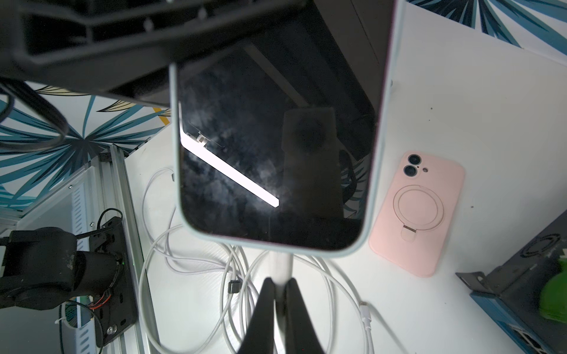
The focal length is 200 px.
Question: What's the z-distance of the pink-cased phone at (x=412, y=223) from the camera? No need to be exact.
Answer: 26 centimeters

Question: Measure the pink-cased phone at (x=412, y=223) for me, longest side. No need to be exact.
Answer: 15 centimeters

